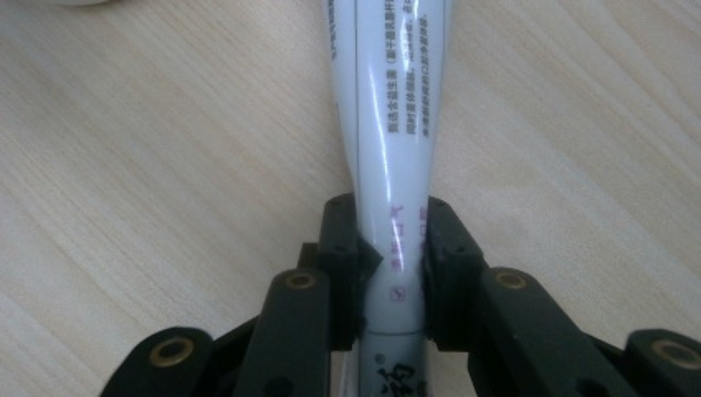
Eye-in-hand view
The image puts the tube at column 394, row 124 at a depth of 3.0 inches.
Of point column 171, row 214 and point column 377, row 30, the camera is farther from point column 171, row 214.
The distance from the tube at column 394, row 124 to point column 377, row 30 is 0.8 inches.
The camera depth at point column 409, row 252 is 3.1 inches.
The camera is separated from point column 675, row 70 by 4.5 inches.
